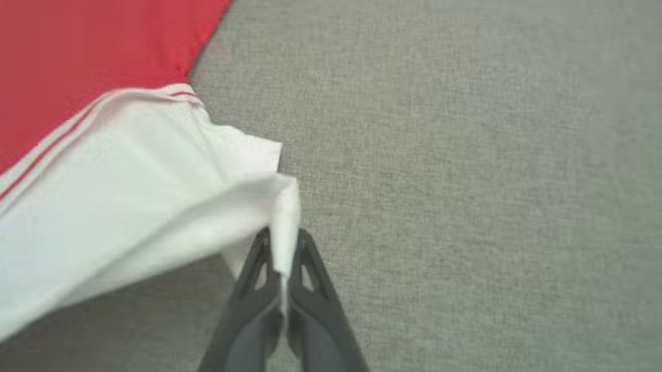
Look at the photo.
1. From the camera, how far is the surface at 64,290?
5.0 inches
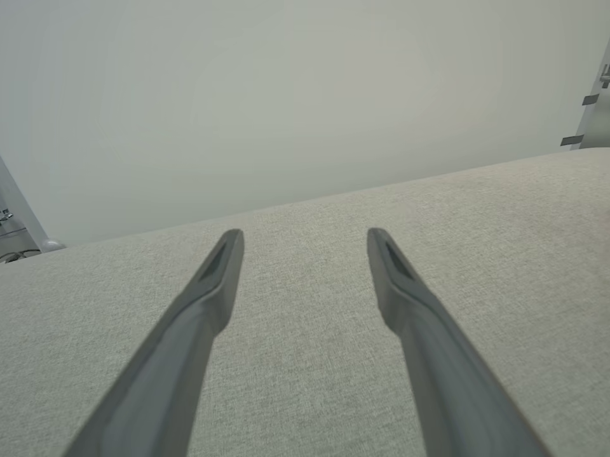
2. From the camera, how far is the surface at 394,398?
7.2 inches
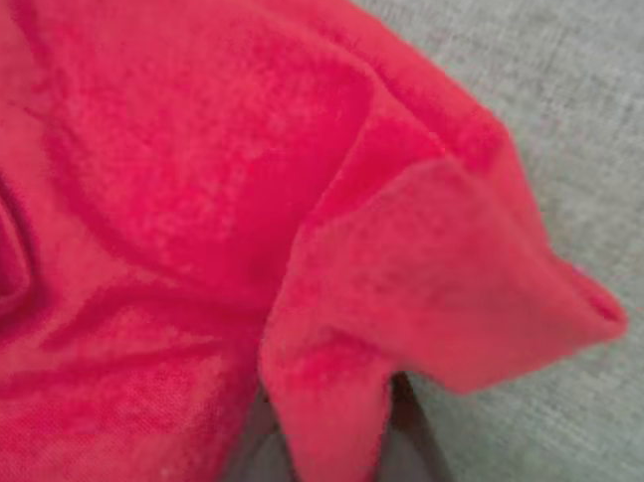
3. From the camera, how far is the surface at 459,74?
3.6 inches
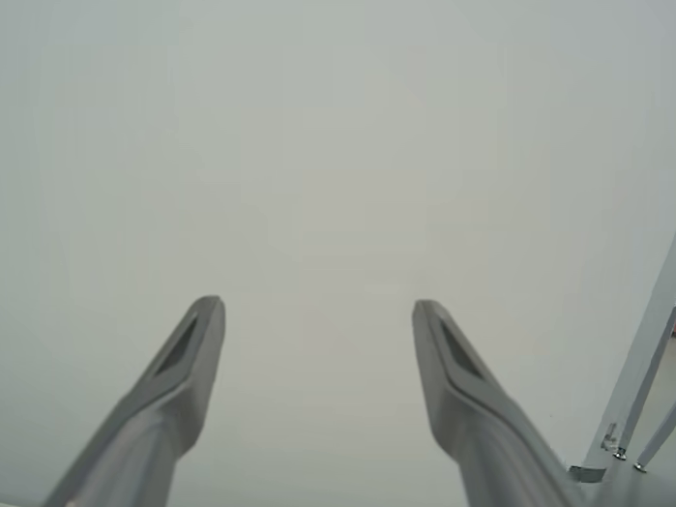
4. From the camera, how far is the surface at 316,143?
19.8 inches
